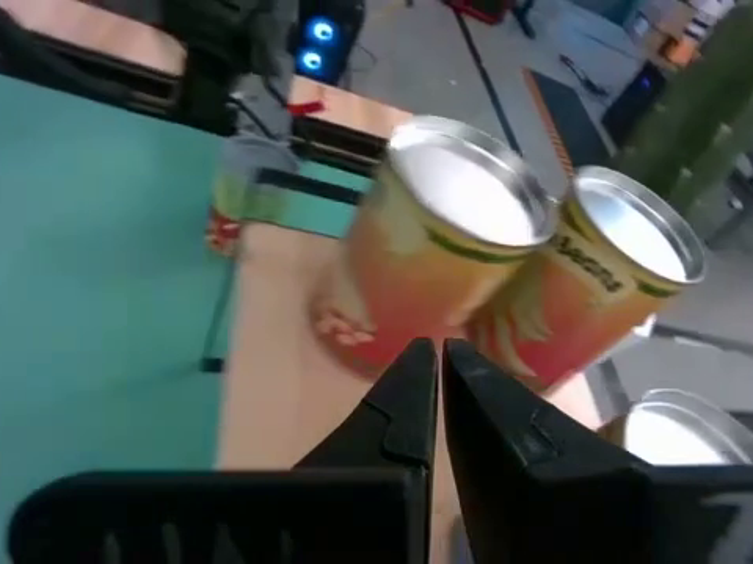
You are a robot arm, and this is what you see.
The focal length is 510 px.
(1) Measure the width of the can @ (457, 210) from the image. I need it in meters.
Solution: roughly 0.060 m
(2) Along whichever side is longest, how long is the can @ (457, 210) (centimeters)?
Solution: Roughly 11.3 cm.
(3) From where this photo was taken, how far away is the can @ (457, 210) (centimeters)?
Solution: The camera is 16.9 cm from the can @ (457, 210).
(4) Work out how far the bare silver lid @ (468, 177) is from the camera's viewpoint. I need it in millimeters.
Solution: Maybe 185 mm.
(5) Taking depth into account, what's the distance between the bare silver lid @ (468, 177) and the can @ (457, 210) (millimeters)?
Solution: Best guess: 22 mm.
